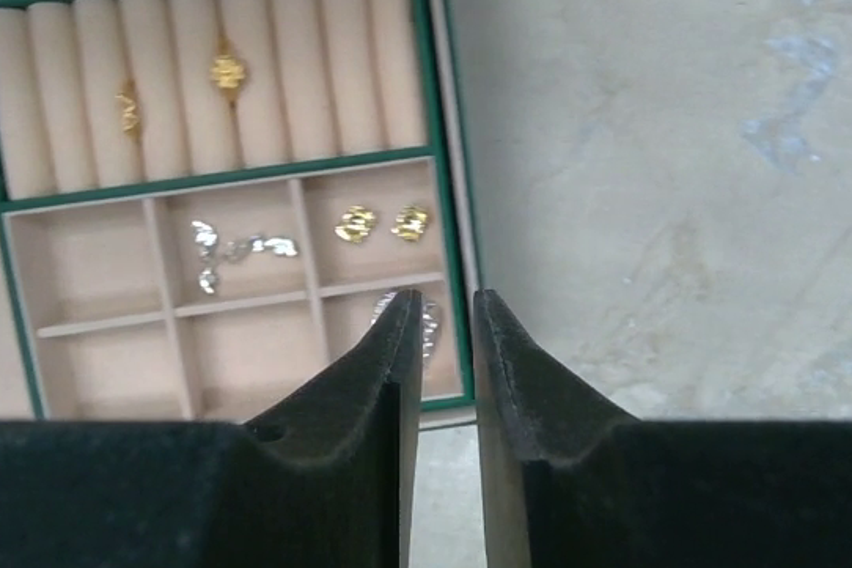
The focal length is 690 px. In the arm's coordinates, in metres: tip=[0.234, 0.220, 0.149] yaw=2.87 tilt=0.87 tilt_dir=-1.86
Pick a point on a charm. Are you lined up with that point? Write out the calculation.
Charm: pixel (356, 227)
Spot straight below the gripper: (445, 272)
Error right in the picture ≈ -0.031 m
Error up in the picture ≈ 0.015 m
Picture right, in the arm's axes = (cos(yaw), sin(yaw)) = (cos(2.87), sin(2.87)) = (-0.963, 0.268)
Picture up, in the arm's axes = (-sin(yaw), cos(yaw)) = (-0.268, -0.963)
Move = error right × picture right + error up × picture up = -0.031 × (-0.963, 0.268) + 0.015 × (-0.268, -0.963) = (0.026, -0.023) m
Target = tip + move = (0.234, 0.220) + (0.026, -0.023) = (0.260, 0.197) m
Length of the move = √(0.026² + (-0.023)²) = 0.035 m
Lined up (within 0.02 m)? 0.035 ≥ 0.02, so no
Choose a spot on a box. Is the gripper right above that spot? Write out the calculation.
Box: pixel (8, 301)
Spot straight below the gripper: (445, 272)
Error right in the picture ≈ -0.158 m
Error up in the picture ≈ -0.012 m
Picture right, in the arm's axes = (cos(yaw), sin(yaw)) = (cos(2.87), sin(2.87)) = (-0.963, 0.268)
Picture up, in the arm's axes = (-sin(yaw), cos(yaw)) = (-0.268, -0.963)
Move = error right × picture right + error up × picture up = -0.158 × (-0.963, 0.268) + (-0.012) × (-0.268, -0.963) = (0.155, -0.031) m
Target = tip + move = (0.234, 0.220) + (0.155, -0.031) = (0.389, 0.189) m
Length of the move = √(0.155² + (-0.031)²) = 0.158 m
Lined up (within 0.02 m)? 0.158 ≥ 0.02, so no
